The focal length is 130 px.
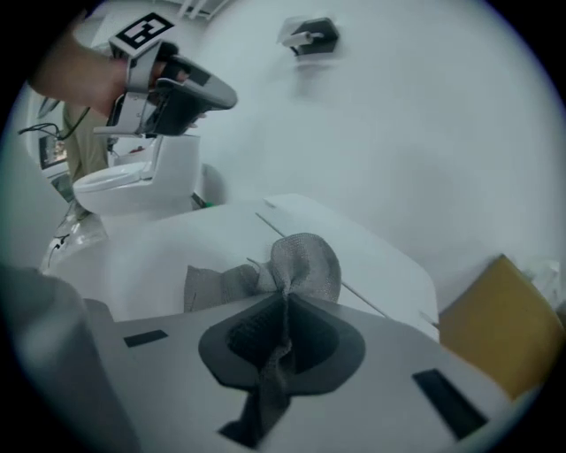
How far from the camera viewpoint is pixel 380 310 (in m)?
0.124

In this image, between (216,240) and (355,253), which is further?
(355,253)

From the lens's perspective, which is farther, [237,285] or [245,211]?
[245,211]

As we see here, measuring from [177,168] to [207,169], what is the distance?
0.460 m

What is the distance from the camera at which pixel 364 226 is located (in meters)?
0.375

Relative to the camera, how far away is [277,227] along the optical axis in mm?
215

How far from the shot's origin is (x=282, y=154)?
1.600 feet

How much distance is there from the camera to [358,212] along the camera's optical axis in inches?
14.82

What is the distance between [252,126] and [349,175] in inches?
19.94

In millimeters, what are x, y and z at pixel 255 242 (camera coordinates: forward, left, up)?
(176, 40, -21)

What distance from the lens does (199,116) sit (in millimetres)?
146

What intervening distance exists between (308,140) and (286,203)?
0.917 feet

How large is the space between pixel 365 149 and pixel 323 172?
0.147 meters

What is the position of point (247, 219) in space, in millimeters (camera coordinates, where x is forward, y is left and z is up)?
(214, 62, 12)

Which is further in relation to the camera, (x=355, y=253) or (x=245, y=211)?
(x=245, y=211)

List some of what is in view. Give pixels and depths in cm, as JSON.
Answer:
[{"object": "cloth", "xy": [296, 265], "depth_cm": 12.1}, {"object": "toilet lid", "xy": [176, 248], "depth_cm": 13.2}]

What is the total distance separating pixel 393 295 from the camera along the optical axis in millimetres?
145

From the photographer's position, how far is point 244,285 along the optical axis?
0.385ft
